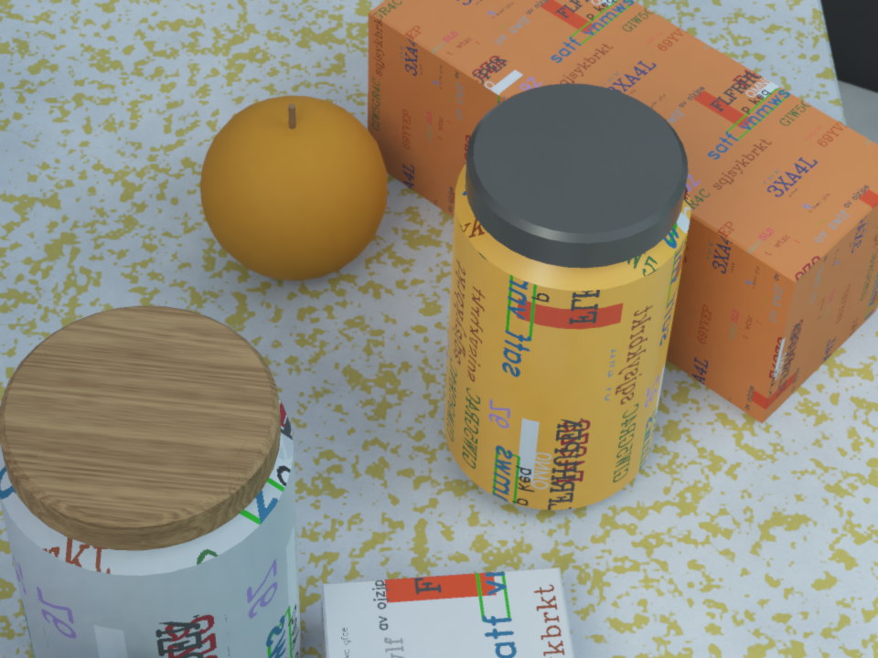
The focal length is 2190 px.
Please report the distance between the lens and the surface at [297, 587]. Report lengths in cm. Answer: Relative to the camera, the surface at [297, 587] sits at a depth of 67.4 centimeters.
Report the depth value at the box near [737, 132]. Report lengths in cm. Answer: Measured from the camera, the box near [737, 132] is 75.9 centimeters away.
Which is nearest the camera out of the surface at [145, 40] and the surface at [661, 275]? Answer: Looking at the surface at [145, 40] and the surface at [661, 275], the camera sits closer to the surface at [661, 275].
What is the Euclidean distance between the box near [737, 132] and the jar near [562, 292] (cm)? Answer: The segment joining the box near [737, 132] and the jar near [562, 292] has a length of 13.5 centimeters.
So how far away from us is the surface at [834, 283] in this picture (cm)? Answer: The camera depth at the surface at [834, 283] is 75.1 centimeters.
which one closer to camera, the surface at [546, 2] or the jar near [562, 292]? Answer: In the comparison between the surface at [546, 2] and the jar near [562, 292], the closer to the camera is the jar near [562, 292].
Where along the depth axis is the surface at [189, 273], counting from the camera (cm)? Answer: From the lens, the surface at [189, 273] is about 81.3 centimeters away.
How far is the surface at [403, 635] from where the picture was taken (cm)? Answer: The distance from the camera to the surface at [403, 635] is 68.6 centimeters.
